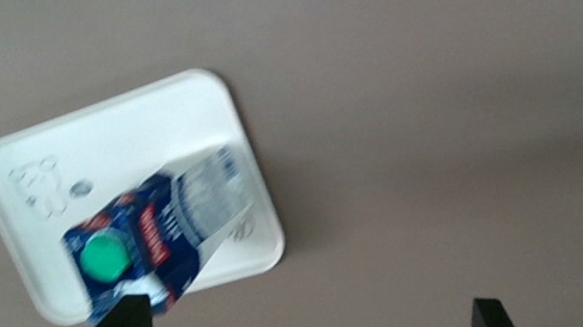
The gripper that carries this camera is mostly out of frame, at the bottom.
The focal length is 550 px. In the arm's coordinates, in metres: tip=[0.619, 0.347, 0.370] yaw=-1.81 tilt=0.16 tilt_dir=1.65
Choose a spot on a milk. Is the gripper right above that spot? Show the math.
Milk: at (146, 239)
Where the gripper would land: (397, 111)
Gap right in the picture ≈ -0.173 m
Gap up in the picture ≈ -0.069 m
Picture right, in the arm's axes = (cos(yaw), sin(yaw)) = (cos(-1.81), sin(-1.81)) = (-0.237, -0.972)
Picture up, in the arm's axes = (-sin(yaw), cos(yaw)) = (0.972, -0.237)
Move = gap right * picture right + gap up * picture up = -0.173 * (-0.237, -0.972) + (-0.069) * (0.972, -0.237) = (-0.026, 0.185) m
Goal = tip + move = (0.619, 0.347) + (-0.026, 0.185) = (0.593, 0.532) m
Distance to move = sqrt((-0.026)^2 + 0.185^2) = 0.187 m
Lined up (within 0.02 m)? 0.187 >= 0.02, so no
